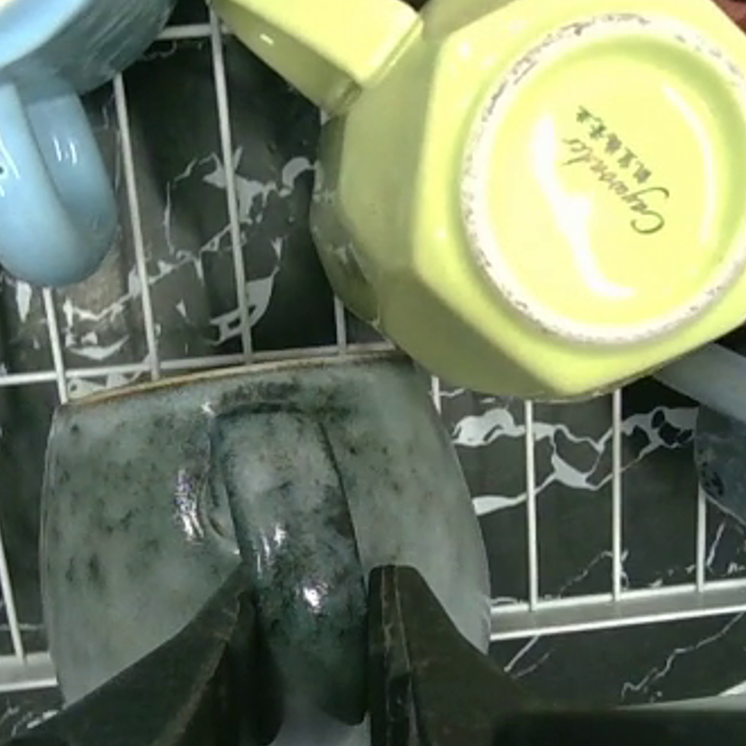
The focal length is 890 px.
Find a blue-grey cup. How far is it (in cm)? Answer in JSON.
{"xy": [306, 473], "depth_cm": 14.1}
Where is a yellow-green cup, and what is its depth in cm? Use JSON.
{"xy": [557, 157], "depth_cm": 13.0}
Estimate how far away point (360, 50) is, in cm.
14.8
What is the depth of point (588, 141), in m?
0.130
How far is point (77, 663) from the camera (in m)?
0.164
